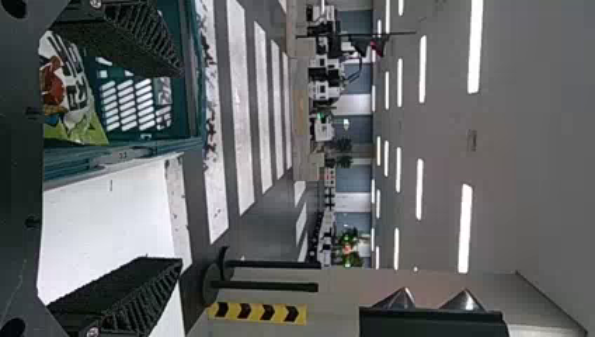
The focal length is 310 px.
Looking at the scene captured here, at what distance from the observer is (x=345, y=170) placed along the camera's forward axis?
41.472ft

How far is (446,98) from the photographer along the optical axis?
4660mm

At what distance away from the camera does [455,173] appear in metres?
4.322

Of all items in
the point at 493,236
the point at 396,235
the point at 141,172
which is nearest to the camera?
the point at 141,172

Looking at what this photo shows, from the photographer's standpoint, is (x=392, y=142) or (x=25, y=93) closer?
(x=25, y=93)

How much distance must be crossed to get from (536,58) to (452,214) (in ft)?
8.230

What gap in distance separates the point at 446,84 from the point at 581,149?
2.864 m

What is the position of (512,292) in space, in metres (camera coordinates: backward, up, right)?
(-2.496, -1.043, 1.783)

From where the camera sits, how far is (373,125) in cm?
1230.6

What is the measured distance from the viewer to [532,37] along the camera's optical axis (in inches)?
102.04

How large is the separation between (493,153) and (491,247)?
3.347ft

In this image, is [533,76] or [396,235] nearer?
[533,76]

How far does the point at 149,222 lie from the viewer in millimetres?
534

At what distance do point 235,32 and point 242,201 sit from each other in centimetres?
176.9

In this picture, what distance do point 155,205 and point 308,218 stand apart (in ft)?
29.169

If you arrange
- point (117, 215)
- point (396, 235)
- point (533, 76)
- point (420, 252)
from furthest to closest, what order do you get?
point (396, 235)
point (420, 252)
point (533, 76)
point (117, 215)

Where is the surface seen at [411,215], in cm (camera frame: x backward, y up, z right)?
(-688.3, -109.9, 258.7)

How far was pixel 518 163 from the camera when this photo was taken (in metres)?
2.789

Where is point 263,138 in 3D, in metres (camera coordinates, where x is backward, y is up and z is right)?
(-4.173, 0.394, -0.472)

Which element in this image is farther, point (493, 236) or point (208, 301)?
point (493, 236)

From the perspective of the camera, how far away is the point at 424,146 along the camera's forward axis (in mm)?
5962

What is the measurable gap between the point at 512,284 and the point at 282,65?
470.3 centimetres

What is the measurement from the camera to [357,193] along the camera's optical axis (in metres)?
12.513
